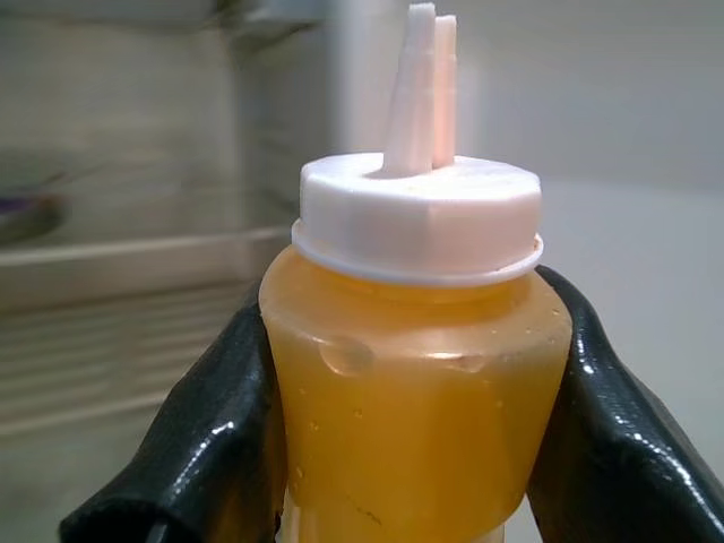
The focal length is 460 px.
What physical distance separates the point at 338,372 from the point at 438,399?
0.013 metres

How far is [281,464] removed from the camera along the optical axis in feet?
0.220

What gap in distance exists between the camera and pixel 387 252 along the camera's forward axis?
2.27 inches

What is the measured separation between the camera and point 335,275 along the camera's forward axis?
6.4 centimetres

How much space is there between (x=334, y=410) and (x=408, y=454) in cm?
1.1

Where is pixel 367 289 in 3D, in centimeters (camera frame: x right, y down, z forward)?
(0.1, 0.3, 6.1)

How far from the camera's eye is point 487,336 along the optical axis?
0.191 feet

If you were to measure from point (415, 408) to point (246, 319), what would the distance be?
0.029 meters

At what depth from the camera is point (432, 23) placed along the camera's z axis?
0.057 m

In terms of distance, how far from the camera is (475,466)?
2.46 inches

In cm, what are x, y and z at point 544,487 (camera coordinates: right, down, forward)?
(2.7, 3.3, 6.9)

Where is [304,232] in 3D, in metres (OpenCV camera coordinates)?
(-0.008, -0.005, 0.066)

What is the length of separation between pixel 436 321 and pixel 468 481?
2.4 cm

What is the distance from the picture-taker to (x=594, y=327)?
0.068 meters

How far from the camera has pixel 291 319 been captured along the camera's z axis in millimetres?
63

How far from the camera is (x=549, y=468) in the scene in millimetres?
68

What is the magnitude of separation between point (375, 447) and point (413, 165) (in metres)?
0.038

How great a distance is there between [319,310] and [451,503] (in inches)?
1.31
